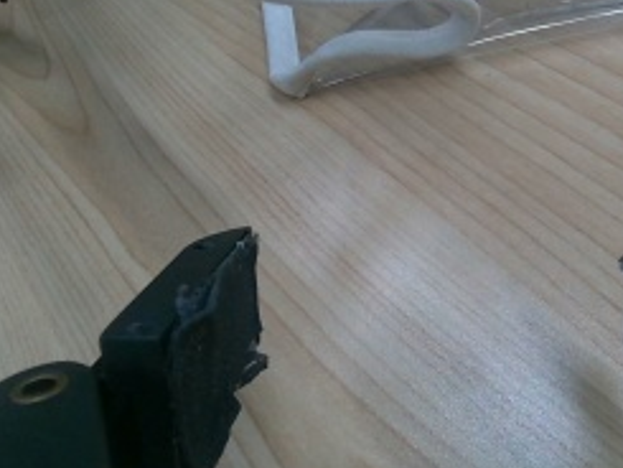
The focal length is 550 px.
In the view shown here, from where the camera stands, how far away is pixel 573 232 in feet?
0.425

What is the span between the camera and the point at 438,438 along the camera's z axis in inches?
4.39

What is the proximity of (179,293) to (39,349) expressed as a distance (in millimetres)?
85

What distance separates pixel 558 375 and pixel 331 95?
10.8 centimetres

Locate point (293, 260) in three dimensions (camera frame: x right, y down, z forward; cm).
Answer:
(-0.4, 0.7, 14.4)

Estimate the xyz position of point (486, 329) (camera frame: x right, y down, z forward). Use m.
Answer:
(0.040, 0.022, 0.122)

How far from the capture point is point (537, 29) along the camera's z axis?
0.172 meters

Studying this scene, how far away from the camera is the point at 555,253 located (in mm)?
128

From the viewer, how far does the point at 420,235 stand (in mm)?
139

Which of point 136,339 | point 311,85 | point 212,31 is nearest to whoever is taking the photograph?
point 136,339

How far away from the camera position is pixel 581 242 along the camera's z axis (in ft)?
0.418

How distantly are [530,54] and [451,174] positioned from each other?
5.4 cm

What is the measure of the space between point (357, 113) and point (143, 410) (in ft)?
0.388

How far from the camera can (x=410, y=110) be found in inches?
6.46

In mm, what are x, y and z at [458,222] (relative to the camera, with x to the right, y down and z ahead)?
(38, -3, 139)

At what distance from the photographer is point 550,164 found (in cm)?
14.2

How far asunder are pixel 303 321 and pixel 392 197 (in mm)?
41

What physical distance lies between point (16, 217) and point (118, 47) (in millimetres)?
76

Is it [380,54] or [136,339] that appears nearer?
[136,339]

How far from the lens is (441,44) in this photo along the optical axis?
16.2cm

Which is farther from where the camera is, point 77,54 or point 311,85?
point 77,54

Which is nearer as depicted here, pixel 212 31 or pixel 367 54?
pixel 367 54

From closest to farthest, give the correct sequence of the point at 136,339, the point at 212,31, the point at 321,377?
the point at 136,339 → the point at 321,377 → the point at 212,31
